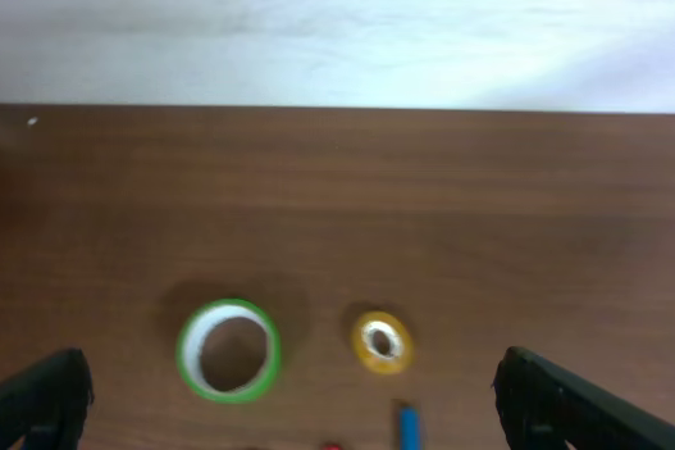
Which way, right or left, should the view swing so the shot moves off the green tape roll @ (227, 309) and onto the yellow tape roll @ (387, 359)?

Right.

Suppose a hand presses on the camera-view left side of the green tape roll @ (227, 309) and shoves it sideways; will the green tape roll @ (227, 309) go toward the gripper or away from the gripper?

Toward the gripper.

